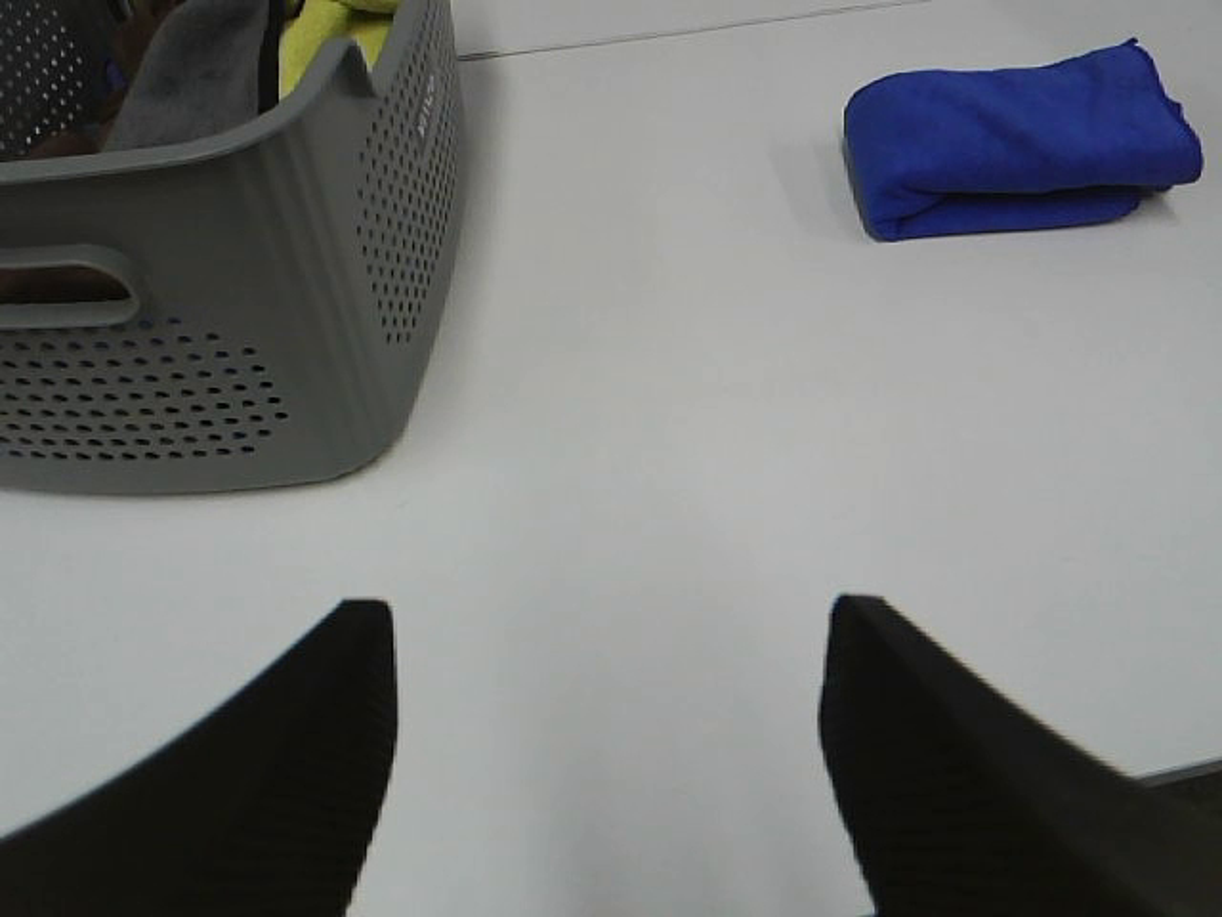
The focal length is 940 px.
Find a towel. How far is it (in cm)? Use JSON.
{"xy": [1037, 148], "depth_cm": 50.6}
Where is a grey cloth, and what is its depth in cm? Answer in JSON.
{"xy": [193, 90], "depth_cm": 45.9}
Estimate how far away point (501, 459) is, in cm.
45.3
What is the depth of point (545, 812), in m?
0.35
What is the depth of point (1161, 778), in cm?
34.3
